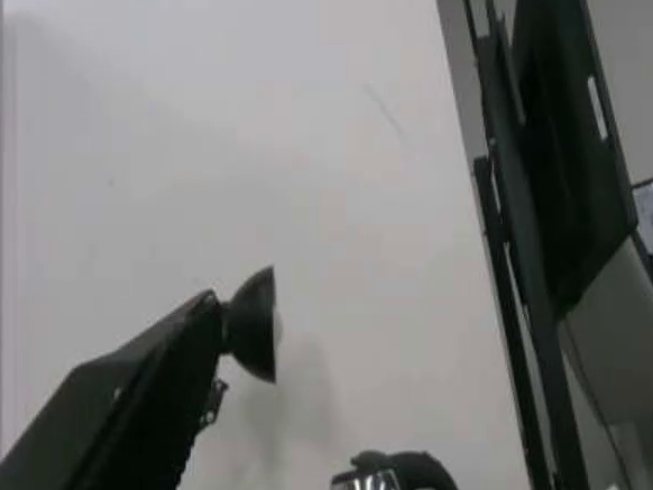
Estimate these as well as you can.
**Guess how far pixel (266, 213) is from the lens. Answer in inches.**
roughly 38.7 in

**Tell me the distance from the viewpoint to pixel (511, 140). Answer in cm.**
roughly 101.1 cm

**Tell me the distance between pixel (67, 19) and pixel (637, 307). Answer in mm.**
roughly 1686 mm

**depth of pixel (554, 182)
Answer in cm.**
roughly 99.7 cm

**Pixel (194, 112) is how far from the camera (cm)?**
roughly 106.0 cm

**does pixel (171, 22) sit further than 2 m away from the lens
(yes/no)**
no

